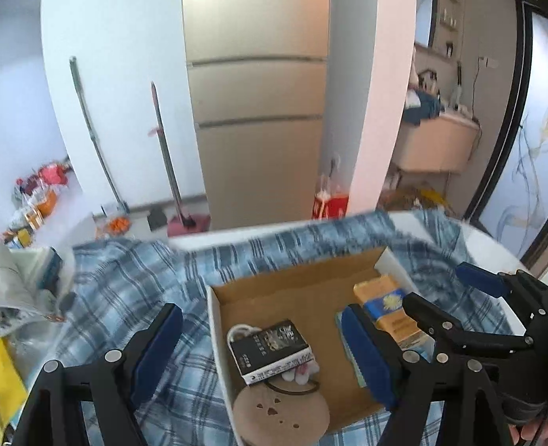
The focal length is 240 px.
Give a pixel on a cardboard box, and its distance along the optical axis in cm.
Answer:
(294, 279), 29.4 cm

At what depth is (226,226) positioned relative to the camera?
119.9 cm

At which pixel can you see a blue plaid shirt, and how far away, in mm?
(124, 290), 260 mm

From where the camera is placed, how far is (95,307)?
0.232 metres

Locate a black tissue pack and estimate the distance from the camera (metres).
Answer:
(271, 350), 0.190 metres

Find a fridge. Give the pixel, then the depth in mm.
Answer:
(259, 132), 914 mm

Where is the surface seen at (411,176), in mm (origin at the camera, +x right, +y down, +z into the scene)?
(1224, -432, 1899)

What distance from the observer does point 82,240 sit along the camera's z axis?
4.403 feet

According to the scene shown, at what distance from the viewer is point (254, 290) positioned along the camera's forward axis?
284 millimetres

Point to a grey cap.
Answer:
[2,283]

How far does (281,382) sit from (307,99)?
36.82 inches

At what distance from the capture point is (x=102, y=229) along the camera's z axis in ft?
4.598

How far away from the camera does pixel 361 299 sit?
0.237 meters

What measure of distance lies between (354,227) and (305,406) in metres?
0.303

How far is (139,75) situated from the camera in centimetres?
100.2

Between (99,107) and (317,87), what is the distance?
1.201 meters

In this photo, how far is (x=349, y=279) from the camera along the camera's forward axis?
1.039ft

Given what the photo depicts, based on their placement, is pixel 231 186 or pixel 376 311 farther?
pixel 231 186

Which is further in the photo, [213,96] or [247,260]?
[213,96]

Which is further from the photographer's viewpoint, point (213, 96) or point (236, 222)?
point (236, 222)

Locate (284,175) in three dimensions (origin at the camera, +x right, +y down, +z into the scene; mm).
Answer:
(47, -212, 1078)

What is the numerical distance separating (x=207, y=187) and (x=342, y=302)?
0.867 m
